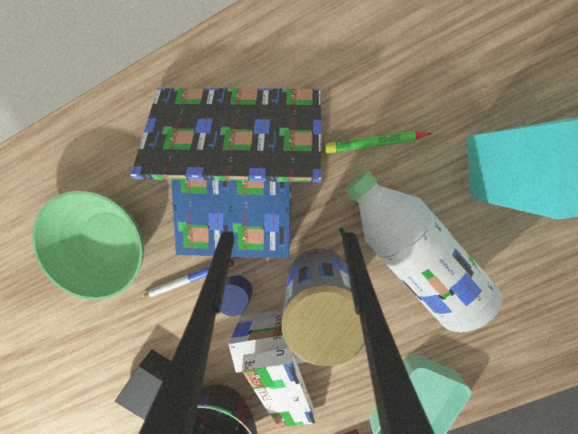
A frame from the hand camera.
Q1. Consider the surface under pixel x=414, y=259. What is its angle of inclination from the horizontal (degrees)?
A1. 18

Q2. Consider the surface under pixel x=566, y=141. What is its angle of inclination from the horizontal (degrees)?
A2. 0

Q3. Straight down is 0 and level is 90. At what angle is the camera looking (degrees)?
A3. 11

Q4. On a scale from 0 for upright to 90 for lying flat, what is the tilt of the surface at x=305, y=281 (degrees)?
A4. 0

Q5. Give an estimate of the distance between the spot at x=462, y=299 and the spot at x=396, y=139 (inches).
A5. 6.6

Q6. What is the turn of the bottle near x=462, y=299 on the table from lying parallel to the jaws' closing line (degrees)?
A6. 46

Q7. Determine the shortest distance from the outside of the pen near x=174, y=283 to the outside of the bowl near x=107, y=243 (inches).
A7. 1.2

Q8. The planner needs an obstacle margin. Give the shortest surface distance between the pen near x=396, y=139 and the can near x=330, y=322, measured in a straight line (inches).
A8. 4.2

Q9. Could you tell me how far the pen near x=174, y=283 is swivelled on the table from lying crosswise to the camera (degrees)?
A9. 22

